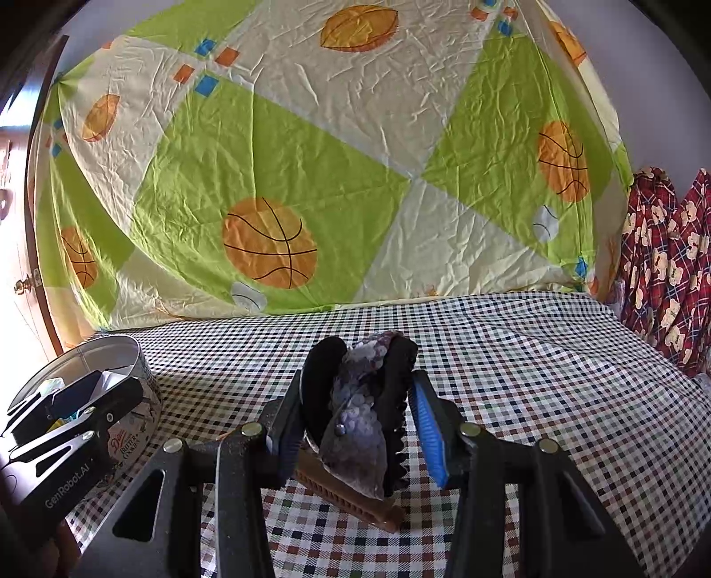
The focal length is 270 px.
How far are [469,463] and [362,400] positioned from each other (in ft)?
0.156

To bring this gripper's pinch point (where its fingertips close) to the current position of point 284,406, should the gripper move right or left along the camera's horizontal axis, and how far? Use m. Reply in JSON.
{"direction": "left", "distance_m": 0.027}

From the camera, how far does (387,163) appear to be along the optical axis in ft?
1.216

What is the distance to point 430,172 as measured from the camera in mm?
377

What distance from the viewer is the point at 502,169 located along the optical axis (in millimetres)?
369

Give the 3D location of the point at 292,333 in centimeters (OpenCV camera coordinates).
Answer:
(-10.1, 4.1, 40.8)

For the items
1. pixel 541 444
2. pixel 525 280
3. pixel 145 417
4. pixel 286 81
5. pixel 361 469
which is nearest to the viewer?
pixel 541 444

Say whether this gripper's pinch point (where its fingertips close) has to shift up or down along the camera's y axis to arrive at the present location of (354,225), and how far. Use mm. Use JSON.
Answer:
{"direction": "up", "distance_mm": 161}

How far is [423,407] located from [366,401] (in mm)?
21

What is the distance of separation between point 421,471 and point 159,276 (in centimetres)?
54.6

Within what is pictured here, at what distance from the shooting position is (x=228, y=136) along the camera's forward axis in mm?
336

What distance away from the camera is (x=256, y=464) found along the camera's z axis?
2.53 inches

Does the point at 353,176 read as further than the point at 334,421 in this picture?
Yes

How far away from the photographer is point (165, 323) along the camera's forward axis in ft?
1.565

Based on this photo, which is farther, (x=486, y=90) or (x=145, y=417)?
(x=486, y=90)

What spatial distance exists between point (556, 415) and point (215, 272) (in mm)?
526

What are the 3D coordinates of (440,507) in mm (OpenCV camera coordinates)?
(54, 134, 139)

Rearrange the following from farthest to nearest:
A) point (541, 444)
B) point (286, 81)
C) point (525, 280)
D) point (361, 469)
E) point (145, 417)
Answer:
point (525, 280), point (286, 81), point (145, 417), point (361, 469), point (541, 444)

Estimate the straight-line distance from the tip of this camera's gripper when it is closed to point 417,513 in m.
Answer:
0.106

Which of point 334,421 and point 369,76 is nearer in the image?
point 334,421

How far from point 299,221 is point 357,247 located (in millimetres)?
99

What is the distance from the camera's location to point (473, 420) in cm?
21.2

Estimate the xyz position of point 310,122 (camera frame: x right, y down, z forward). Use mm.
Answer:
(-72, -277, 340)

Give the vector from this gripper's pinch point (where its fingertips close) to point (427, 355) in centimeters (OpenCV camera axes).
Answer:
(8.2, 2.3, 19.1)

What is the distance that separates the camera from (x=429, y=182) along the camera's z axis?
38.3 cm

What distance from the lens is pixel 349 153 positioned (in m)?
0.362

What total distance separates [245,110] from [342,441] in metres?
0.460
